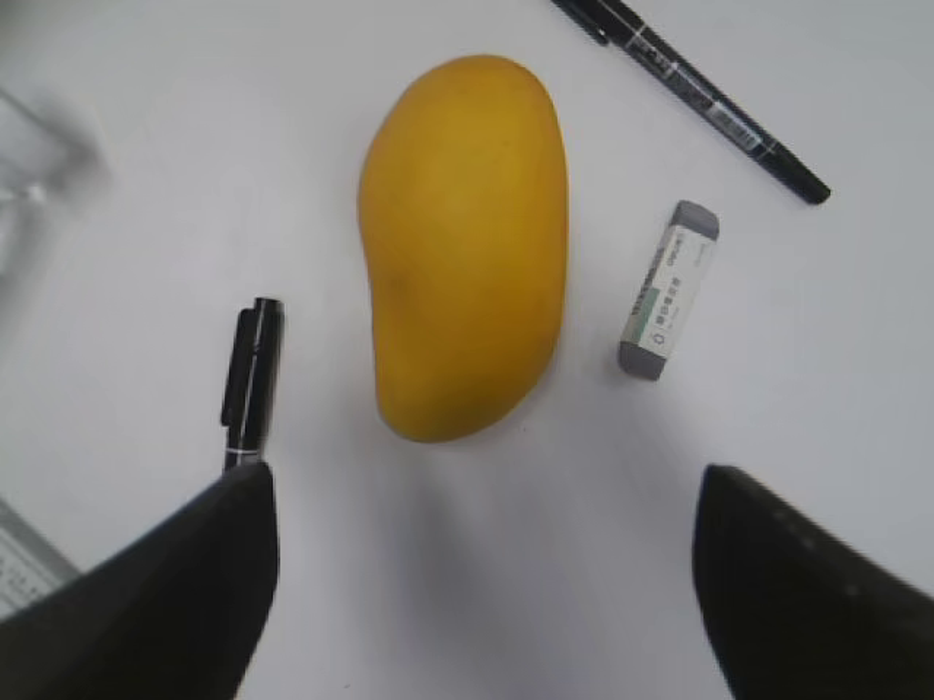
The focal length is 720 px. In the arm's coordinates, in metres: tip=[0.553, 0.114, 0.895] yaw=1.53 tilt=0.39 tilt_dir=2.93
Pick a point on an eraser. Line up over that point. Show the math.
Eraser: pixel (689, 241)
Going straight down, the gripper lands at: (454, 436)
Offset right in the picture: about 0.080 m
Offset up in the picture: about 0.063 m
Picture right, in the arm's axes = (cos(yaw), sin(yaw)) = (cos(1.53), sin(1.53)) = (0.041, 0.999)
Picture up, in the arm's axes = (-sin(yaw), cos(yaw)) = (-0.999, 0.041)
Move = offset right * picture right + offset up * picture up = 0.080 * (0.041, 0.999) + 0.063 * (-0.999, 0.041) = (-0.060, 0.083) m
Target = tip + move = (0.553, 0.114) + (-0.060, 0.083) = (0.493, 0.197) m
Length of the move = sqrt((-0.060)^2 + 0.083^2) = 0.102 m
Lined up before the move (within 0.02 m)? 0.102 >= 0.02, so no
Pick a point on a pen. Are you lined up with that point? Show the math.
Pen: pixel (254, 356)
Going straight down, the gripper lands at: (454, 436)
Offset right in the picture: about -0.064 m
Offset up in the picture: about 0.022 m
Picture right, in the arm's axes = (cos(yaw), sin(yaw)) = (cos(1.53), sin(1.53)) = (0.041, 0.999)
Picture up, in the arm's axes = (-sin(yaw), cos(yaw)) = (-0.999, 0.041)
Move = offset right * picture right + offset up * picture up = -0.064 * (0.041, 0.999) + 0.022 * (-0.999, 0.041) = (-0.025, -0.063) m
Target = tip + move = (0.553, 0.114) + (-0.025, -0.063) = (0.528, 0.051) m
Length of the move = sqrt((-0.025)^2 + (-0.063)^2) = 0.068 m
Lined up (within 0.02 m)? 0.068 >= 0.02, so no
